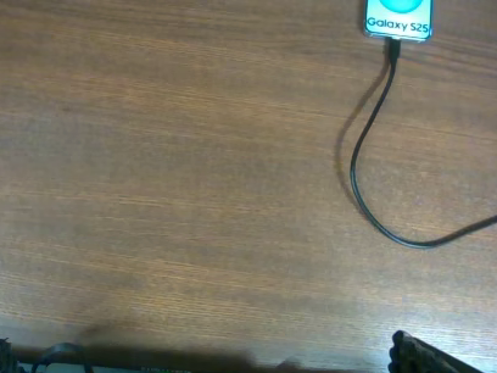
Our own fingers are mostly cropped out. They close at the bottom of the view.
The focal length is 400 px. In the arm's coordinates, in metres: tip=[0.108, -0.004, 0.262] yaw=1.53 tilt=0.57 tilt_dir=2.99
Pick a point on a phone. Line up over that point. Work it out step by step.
Phone: at (397, 18)
Going straight down, the gripper lands at: (183, 288)
Error right in the image: about 0.212 m
Error up in the image: about 0.275 m
Image right, in the arm's axes = (cos(yaw), sin(yaw)) = (cos(1.53), sin(1.53)) = (0.041, 0.999)
Image up, in the arm's axes = (-sin(yaw), cos(yaw)) = (-0.999, 0.041)
Move = error right * image right + error up * image up = 0.212 * (0.041, 0.999) + 0.275 * (-0.999, 0.041) = (-0.266, 0.223) m
New position = tip + move = (0.108, -0.004) + (-0.266, 0.223) = (-0.158, 0.219) m
Length of the move = sqrt((-0.266)^2 + 0.223^2) = 0.347 m
Lined up already (within 0.02 m)? 0.347 >= 0.02, so no
